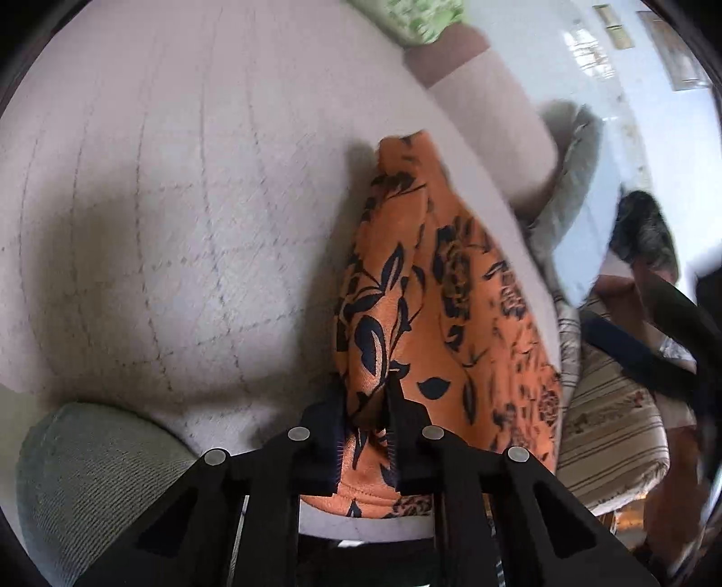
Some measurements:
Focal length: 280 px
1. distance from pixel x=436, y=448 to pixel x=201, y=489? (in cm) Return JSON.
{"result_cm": 6.7}
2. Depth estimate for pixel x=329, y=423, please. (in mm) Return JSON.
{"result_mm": 87}
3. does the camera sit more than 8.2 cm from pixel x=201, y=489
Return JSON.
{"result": false}
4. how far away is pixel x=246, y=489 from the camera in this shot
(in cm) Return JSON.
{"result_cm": 6.1}
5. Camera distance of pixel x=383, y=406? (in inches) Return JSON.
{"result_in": 4.2}
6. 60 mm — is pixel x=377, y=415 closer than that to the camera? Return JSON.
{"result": false}
